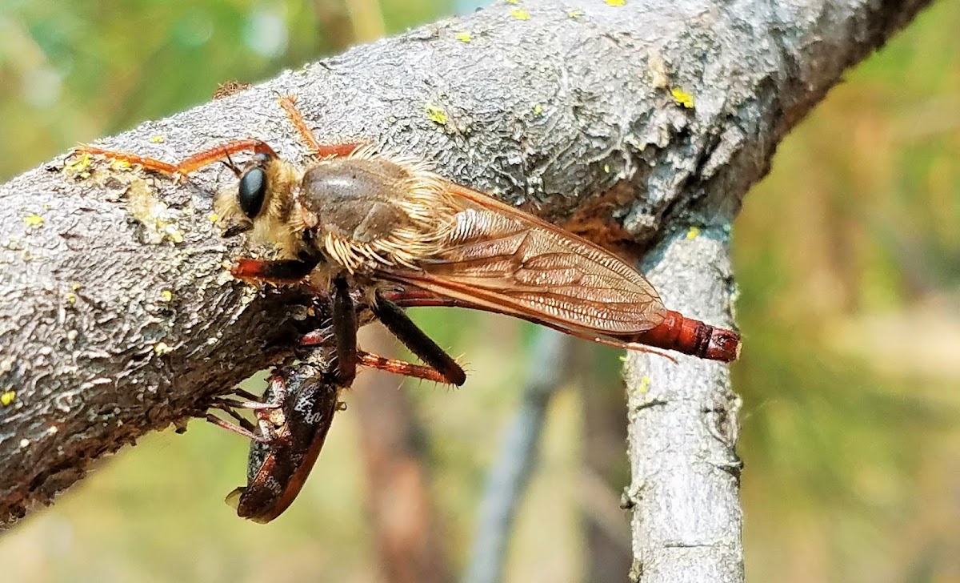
How far off is the robber fly at pixel (427,251) from the spot at pixel (610,46) (cm)?

roughly 1.8 centimeters

Any idea how far the spot at pixel (54,235) is from the spot at pixel (26,468) (cm)?

roughly 1.2 centimeters

Which of the spot at pixel (26,468) and the robber fly is at the greater distance from the camera?

the robber fly

How far away does the spot at pixel (19,281) sit from the point where this was shot (cm)?

roughly 6.6 centimeters

Find the depth of the spot at pixel (610,46). Use cm.

roughly 8.6 centimeters

Give me the depth of the spot at pixel (54,235). Use cm.

roughly 6.7 centimeters

